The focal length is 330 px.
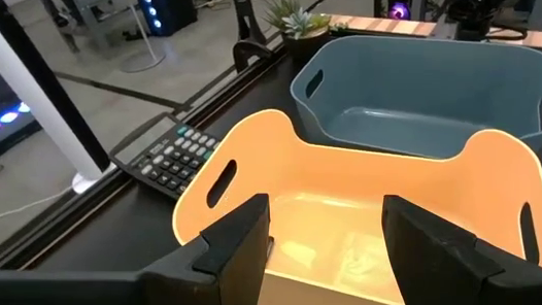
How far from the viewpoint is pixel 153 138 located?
576 mm

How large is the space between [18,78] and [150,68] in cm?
178.3

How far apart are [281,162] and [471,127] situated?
12.97 inches

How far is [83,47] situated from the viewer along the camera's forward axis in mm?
4095

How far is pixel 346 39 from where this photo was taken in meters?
0.53

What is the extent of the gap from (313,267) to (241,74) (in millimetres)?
495

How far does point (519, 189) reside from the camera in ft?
0.91

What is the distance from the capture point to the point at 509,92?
17.84 inches

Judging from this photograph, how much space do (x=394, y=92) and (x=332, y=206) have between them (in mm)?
253

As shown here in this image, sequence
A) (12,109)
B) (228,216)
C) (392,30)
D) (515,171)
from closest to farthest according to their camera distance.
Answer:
(228,216) → (515,171) → (392,30) → (12,109)

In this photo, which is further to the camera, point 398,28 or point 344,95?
point 398,28

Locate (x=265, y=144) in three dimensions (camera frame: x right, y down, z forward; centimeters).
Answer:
(-0.6, -0.9, 40.6)

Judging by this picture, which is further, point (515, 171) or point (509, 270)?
point (515, 171)

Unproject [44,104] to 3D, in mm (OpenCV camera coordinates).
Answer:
(-1170, -248, 1805)

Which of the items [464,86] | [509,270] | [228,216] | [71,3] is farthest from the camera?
[71,3]

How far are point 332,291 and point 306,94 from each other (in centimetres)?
30.1

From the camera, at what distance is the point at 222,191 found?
14.86 inches

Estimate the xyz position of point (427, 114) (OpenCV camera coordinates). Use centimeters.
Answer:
(26.6, -6.4, 55.0)

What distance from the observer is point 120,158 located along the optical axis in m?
0.54

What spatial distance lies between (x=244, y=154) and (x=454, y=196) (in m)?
0.24

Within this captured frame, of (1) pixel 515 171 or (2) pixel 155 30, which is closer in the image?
(1) pixel 515 171

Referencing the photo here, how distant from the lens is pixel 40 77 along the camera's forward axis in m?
1.72

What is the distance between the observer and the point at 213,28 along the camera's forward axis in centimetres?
416.0
